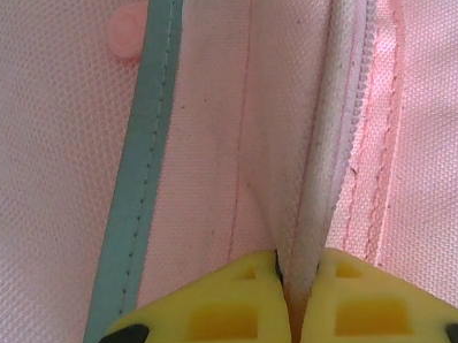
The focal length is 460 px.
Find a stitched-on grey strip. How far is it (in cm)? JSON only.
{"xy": [152, 96], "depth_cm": 11.7}
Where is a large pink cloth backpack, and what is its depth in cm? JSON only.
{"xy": [457, 84], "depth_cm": 11.8}
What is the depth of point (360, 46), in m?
0.089
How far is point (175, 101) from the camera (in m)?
0.116
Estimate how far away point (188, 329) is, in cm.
6.5
